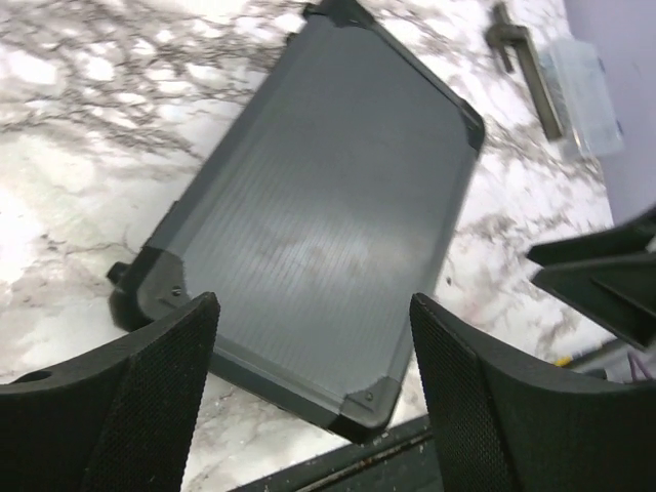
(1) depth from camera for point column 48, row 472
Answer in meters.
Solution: Estimated at 0.064 m.
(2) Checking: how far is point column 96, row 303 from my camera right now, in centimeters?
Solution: Somewhere near 30.2 cm.
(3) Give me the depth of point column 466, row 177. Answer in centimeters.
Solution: Roughly 38.6 cm from the viewpoint.
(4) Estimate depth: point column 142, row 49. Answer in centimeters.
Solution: The depth is 34.9 cm.
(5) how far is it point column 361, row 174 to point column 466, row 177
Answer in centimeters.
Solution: Just about 12.4 cm.
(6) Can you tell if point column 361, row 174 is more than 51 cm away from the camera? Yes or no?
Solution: no
